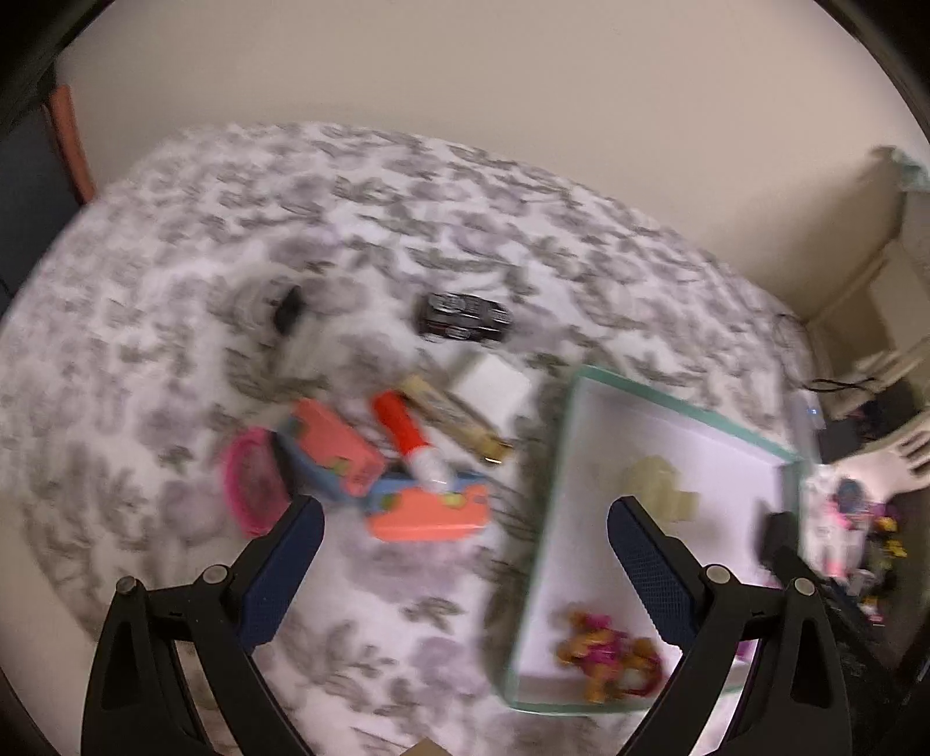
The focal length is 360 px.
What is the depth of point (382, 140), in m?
0.393
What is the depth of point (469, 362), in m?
0.263
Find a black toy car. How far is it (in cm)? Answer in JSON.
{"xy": [450, 316], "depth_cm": 24.9}
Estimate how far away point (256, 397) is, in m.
0.224
